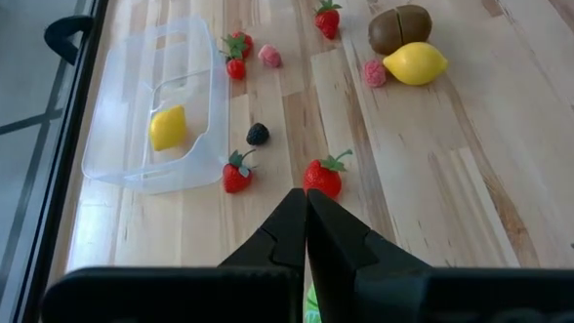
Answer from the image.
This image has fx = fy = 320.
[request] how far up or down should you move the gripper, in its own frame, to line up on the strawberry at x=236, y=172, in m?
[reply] 0.081 m down
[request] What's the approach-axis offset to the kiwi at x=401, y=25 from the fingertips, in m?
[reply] 0.255 m
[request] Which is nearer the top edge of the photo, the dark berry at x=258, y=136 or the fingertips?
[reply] The dark berry at x=258, y=136
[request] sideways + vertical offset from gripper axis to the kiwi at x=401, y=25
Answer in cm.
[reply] 11.3 cm to the right; 6.6 cm up
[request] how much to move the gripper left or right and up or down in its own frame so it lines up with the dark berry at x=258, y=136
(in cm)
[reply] 3.7 cm to the left; 4.9 cm down
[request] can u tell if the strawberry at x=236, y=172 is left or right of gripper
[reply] Left
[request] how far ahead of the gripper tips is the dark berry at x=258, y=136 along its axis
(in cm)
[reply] 23.8 cm
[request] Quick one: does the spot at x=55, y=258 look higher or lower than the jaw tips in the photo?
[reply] Lower
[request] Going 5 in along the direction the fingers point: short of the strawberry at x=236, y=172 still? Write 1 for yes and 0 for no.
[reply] 1
